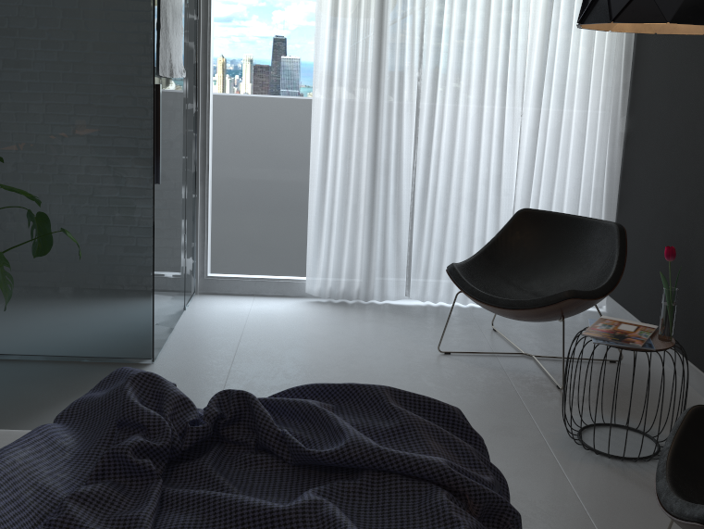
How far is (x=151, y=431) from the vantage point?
5.74ft

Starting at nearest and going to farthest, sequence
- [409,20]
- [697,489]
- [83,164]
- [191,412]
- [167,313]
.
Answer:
1. [191,412]
2. [697,489]
3. [83,164]
4. [167,313]
5. [409,20]

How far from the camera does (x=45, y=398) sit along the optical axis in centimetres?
338

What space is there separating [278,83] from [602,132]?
6.31ft

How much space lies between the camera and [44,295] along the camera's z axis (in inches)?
147

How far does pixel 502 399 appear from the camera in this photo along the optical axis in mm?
3573

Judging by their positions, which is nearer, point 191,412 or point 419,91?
point 191,412

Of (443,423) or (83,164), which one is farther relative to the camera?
(83,164)

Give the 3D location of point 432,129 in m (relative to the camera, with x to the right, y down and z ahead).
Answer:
(0.46, -0.78, 4.67)

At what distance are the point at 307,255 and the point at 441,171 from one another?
94 cm

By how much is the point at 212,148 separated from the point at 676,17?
2948 mm

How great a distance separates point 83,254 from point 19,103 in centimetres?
71

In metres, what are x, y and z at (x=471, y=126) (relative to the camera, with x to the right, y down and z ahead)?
(0.70, -0.81, 4.76)

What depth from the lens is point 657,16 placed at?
2578 mm

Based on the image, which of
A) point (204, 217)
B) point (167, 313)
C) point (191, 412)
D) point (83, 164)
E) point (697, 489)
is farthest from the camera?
point (204, 217)

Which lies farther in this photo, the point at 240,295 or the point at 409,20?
the point at 240,295

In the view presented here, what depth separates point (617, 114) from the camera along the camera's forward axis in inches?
186

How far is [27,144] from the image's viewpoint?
357 centimetres

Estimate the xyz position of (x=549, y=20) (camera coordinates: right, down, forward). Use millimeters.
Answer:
(1113, -1374, 4534)

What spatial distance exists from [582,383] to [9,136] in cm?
280

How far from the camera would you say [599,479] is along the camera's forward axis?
2.91 meters

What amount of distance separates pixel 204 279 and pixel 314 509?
3553 mm

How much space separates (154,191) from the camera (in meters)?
3.64
